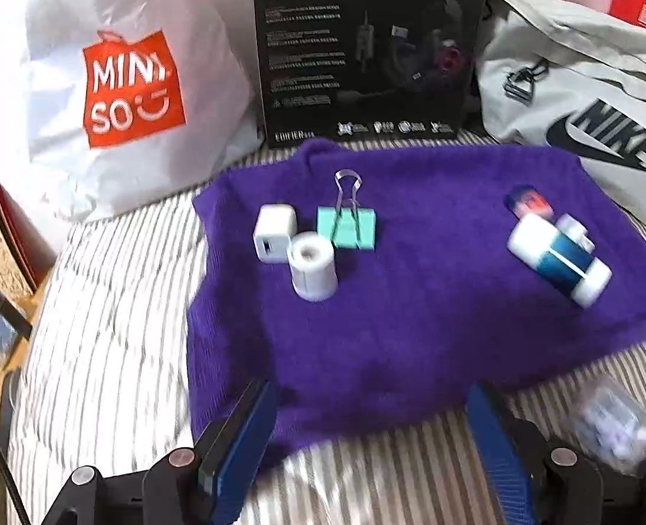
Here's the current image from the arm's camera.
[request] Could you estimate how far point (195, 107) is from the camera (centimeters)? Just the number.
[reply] 26.0
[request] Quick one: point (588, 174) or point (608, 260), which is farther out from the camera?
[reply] point (588, 174)
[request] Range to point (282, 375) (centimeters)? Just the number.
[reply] 20.2
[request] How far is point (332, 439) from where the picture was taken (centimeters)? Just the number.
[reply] 17.6
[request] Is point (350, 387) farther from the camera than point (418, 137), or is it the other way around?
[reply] point (418, 137)
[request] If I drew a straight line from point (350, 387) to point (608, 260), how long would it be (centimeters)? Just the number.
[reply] 24.5
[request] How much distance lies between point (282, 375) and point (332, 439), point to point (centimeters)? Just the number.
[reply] 4.8
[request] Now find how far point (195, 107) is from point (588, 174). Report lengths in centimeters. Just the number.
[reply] 37.3
